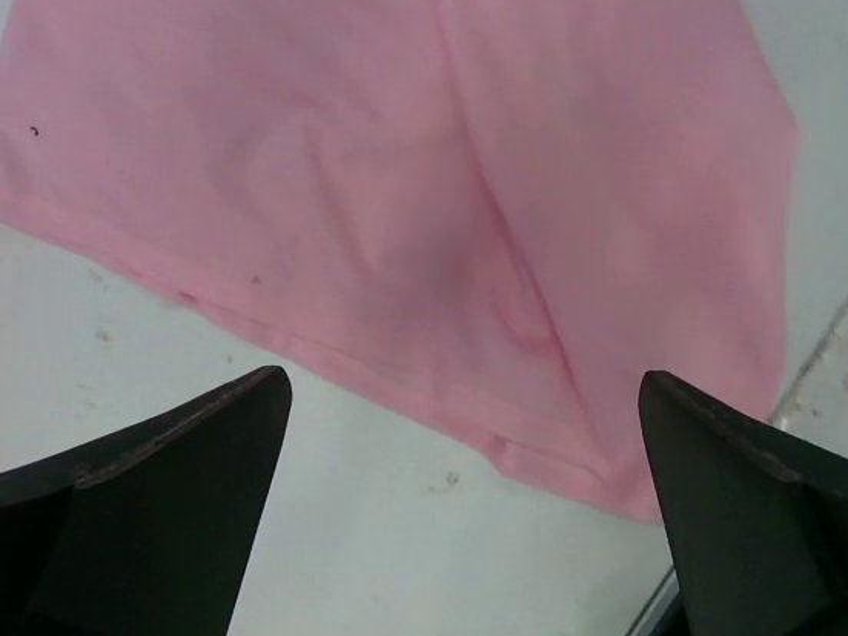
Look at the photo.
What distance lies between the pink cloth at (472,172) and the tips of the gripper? The Euclidean distance from the gripper fingertips to the pink cloth is 16.0 centimeters.
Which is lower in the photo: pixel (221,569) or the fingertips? Pixel (221,569) is lower in the photo.
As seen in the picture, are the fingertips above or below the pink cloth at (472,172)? In the picture, the fingertips are below the pink cloth at (472,172).
